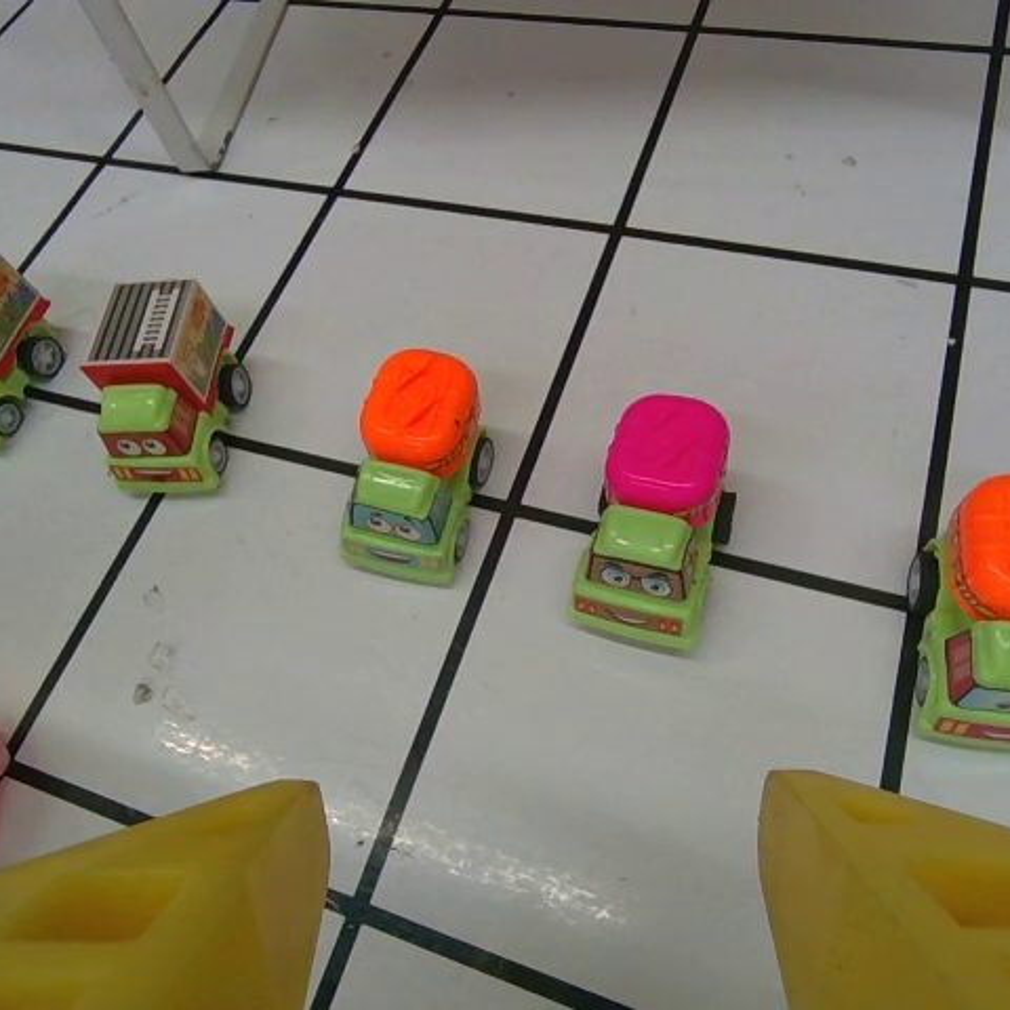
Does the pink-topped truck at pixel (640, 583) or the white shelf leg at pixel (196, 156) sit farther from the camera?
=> The white shelf leg.
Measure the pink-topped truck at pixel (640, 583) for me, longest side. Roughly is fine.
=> 6 centimetres.
